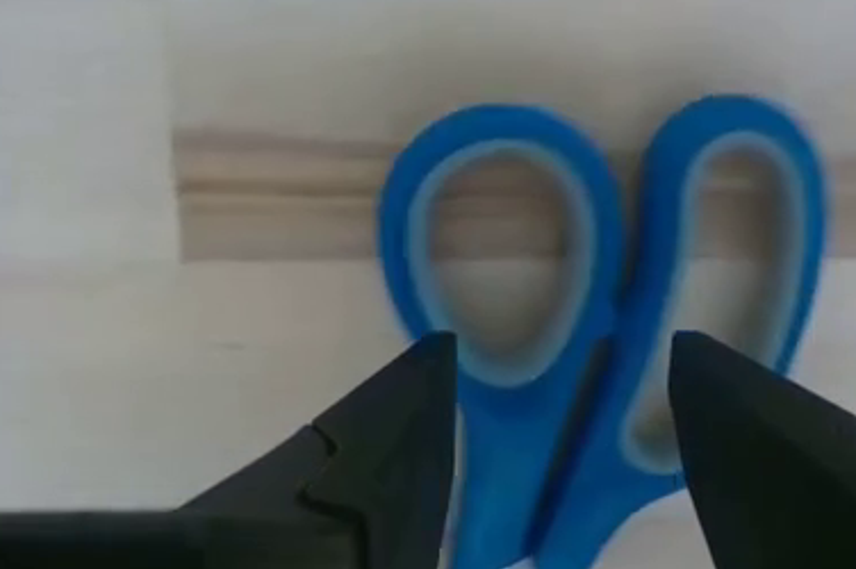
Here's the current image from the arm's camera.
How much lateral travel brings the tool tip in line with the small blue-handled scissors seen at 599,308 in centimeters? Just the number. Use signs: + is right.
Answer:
0.7
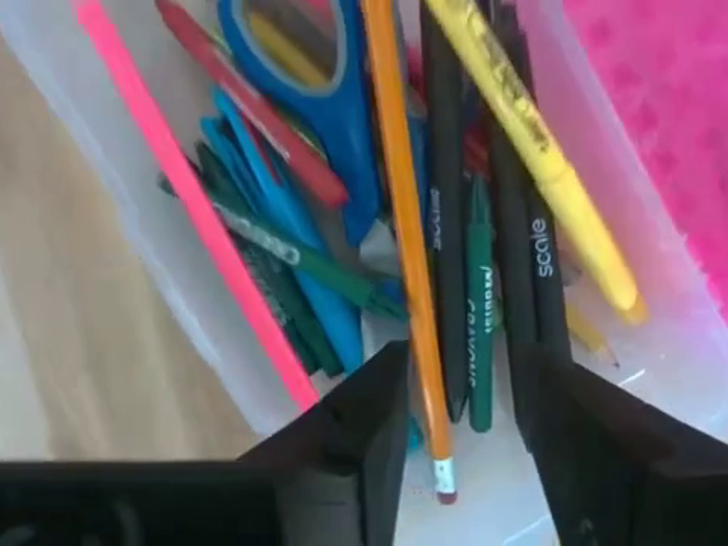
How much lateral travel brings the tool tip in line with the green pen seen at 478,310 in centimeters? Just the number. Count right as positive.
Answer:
0.8
